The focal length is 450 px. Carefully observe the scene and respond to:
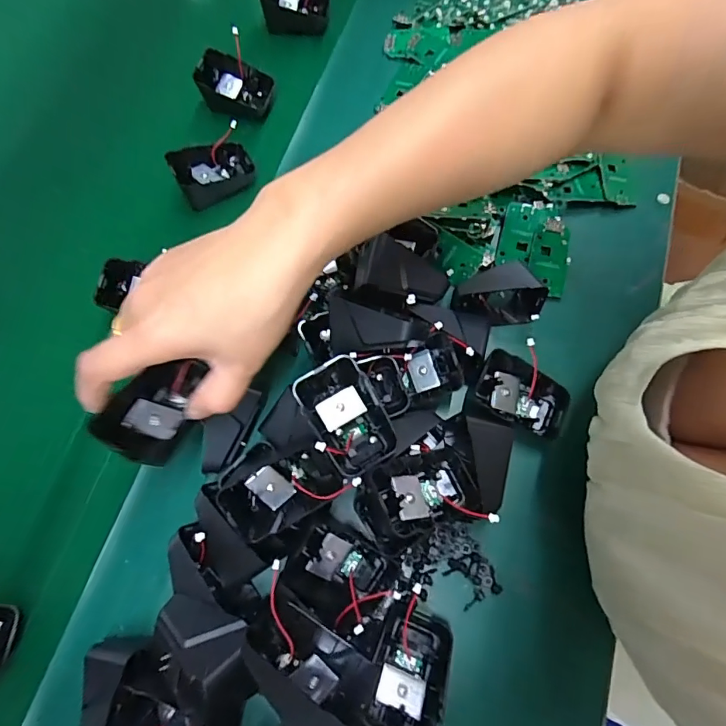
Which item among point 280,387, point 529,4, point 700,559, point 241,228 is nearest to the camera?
point 700,559

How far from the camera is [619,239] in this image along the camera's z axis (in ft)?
1.26

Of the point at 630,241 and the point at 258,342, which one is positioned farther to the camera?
the point at 630,241

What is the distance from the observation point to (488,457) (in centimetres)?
30.0

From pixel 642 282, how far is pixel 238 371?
0.33 meters

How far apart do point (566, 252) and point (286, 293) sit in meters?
0.27

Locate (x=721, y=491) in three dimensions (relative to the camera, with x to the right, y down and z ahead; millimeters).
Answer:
(133, 47, 168)

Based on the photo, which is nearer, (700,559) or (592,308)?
(700,559)

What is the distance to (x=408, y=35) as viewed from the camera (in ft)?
1.48

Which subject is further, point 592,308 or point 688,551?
point 592,308

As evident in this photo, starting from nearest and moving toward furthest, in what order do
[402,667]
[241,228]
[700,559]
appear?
[700,559] < [241,228] < [402,667]

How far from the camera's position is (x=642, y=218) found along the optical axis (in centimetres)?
39.1

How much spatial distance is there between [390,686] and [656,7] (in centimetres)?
38.4

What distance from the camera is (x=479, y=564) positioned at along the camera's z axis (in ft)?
1.02

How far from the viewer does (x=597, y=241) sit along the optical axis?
0.38 meters

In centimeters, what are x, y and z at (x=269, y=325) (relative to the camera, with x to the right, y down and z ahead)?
(-4.5, -1.8, 22.0)

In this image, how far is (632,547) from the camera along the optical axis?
211mm

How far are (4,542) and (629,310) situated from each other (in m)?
1.70

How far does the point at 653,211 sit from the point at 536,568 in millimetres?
316

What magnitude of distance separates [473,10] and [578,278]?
29.6 centimetres

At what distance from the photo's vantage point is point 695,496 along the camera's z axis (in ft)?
0.58

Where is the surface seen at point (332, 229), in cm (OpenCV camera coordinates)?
(-1.4, -6.2, 20.9)

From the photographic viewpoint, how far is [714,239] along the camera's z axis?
0.69m
